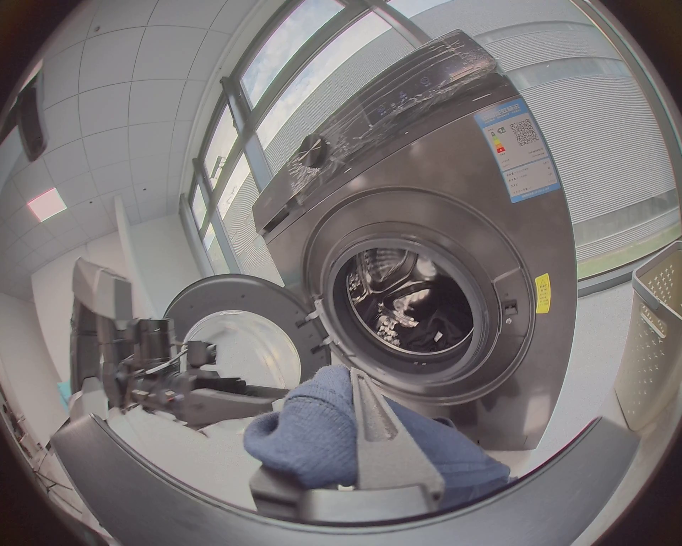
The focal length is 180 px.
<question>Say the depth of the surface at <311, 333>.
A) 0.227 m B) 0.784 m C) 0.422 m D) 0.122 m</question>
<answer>C) 0.422 m</answer>
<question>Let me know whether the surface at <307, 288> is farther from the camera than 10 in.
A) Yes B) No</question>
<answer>A) Yes</answer>
